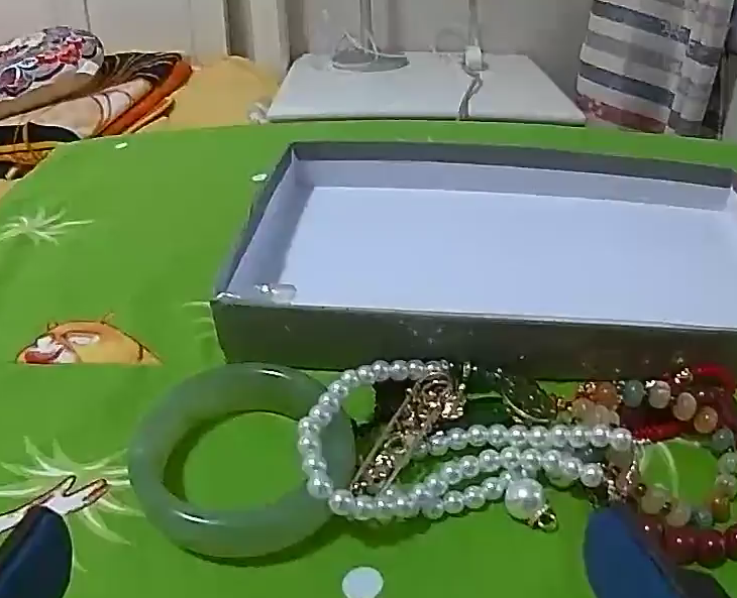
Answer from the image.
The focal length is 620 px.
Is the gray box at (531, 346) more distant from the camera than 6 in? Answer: yes
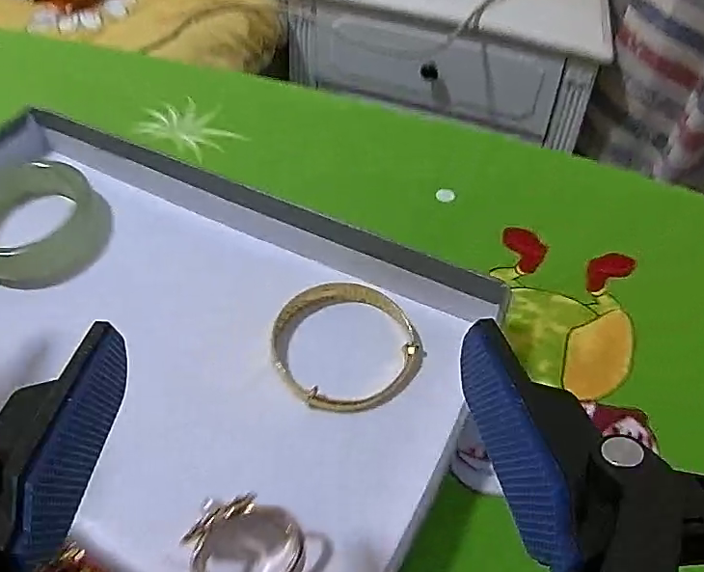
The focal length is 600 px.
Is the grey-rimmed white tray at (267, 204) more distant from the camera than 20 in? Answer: no
